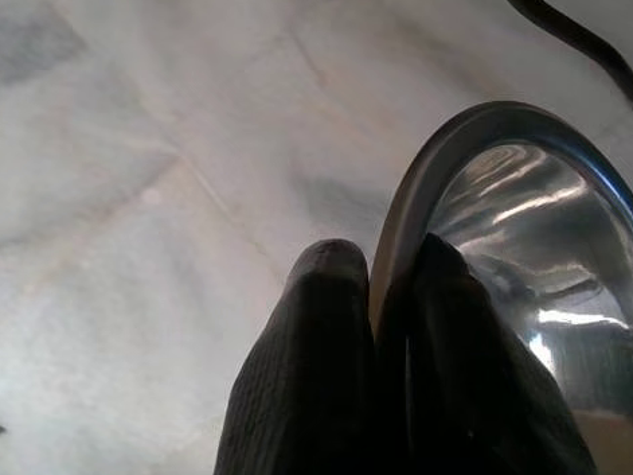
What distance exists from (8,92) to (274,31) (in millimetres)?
334

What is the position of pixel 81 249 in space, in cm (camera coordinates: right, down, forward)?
(-28.1, 1.4, 67.1)

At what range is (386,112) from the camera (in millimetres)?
667

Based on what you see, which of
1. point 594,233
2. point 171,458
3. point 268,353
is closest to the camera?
point 268,353

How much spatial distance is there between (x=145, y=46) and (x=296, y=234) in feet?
0.973

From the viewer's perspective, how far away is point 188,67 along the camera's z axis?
0.673 m

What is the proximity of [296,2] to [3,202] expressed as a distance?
0.431m

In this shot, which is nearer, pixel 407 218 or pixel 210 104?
pixel 407 218

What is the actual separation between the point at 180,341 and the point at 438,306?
628 millimetres

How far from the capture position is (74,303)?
0.670m

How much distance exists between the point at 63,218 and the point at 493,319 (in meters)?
0.686

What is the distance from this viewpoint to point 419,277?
0.265ft

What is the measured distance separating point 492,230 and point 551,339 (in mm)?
42

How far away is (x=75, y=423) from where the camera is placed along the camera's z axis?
667 mm

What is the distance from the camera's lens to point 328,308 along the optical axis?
7.0cm

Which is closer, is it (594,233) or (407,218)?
(407,218)

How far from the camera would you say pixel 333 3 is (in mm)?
672

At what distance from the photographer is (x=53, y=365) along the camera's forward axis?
0.669 metres

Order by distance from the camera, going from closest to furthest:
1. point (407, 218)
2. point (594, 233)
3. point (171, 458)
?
point (407, 218) → point (594, 233) → point (171, 458)

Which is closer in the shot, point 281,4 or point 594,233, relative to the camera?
point 594,233

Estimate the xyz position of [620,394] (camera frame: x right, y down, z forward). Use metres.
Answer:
(0.089, 0.046, 0.159)

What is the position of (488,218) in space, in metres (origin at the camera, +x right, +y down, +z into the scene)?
(0.046, -0.005, 0.147)

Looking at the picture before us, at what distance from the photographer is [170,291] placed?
66.6cm
